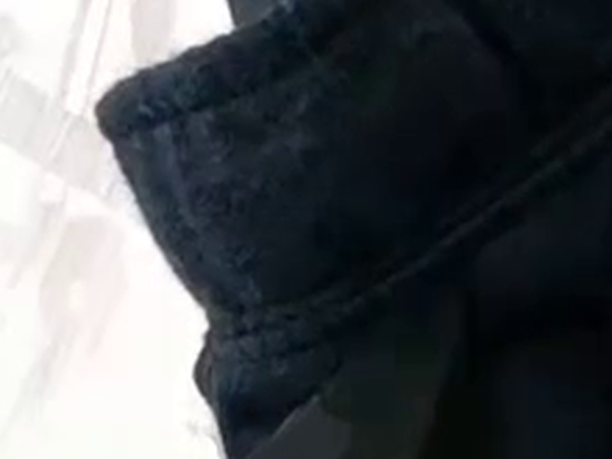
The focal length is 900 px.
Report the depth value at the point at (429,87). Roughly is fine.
10 centimeters
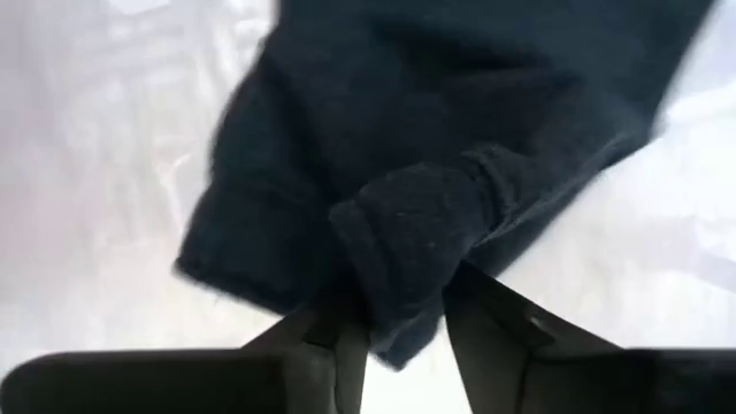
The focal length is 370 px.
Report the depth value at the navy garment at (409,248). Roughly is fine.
9 centimeters
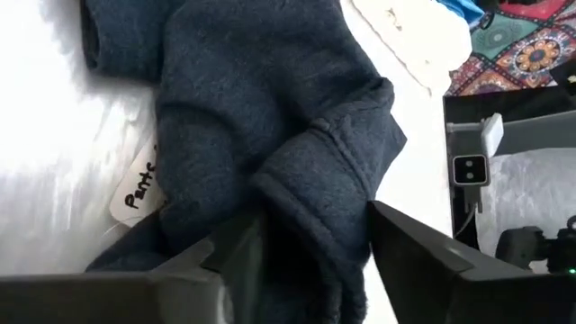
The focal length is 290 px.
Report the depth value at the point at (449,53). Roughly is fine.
36 centimeters
